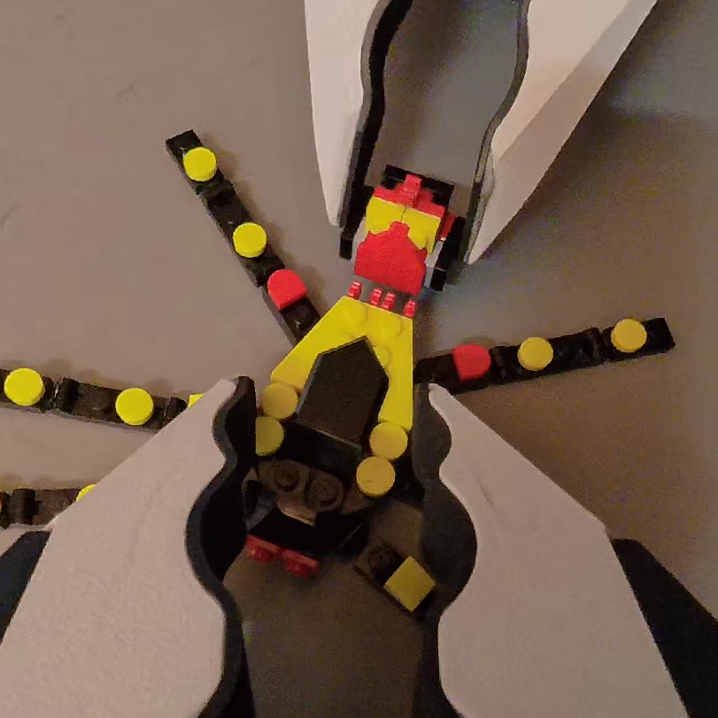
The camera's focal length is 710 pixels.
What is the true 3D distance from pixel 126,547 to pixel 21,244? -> 11.8 centimeters
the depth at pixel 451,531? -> 10.3 centimeters
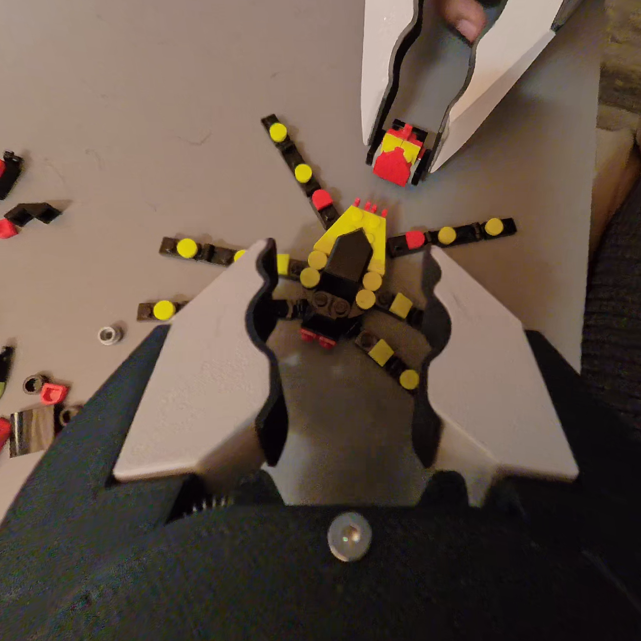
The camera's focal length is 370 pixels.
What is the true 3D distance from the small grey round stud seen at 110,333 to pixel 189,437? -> 11.4 centimeters
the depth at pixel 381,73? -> 13.9 centimeters
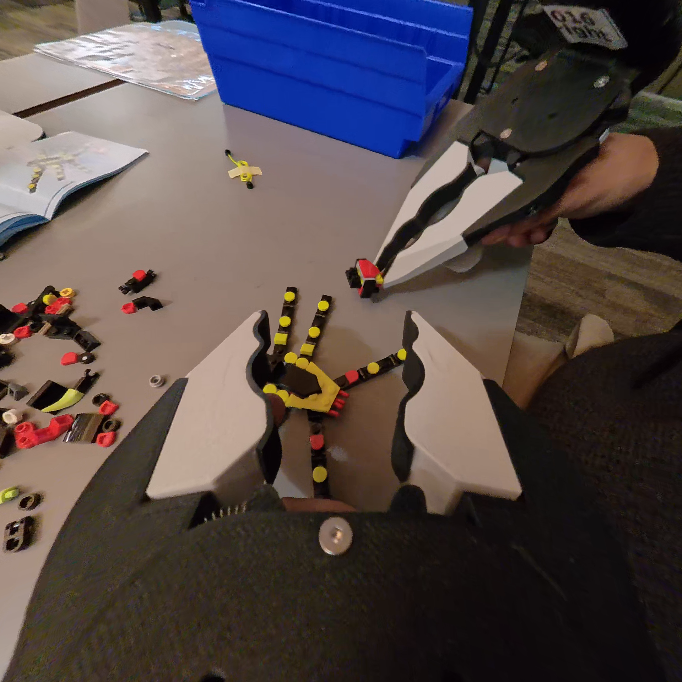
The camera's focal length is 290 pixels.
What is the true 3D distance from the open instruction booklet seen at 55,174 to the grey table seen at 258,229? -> 19.7 centimeters
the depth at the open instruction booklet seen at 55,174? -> 26.8 centimeters
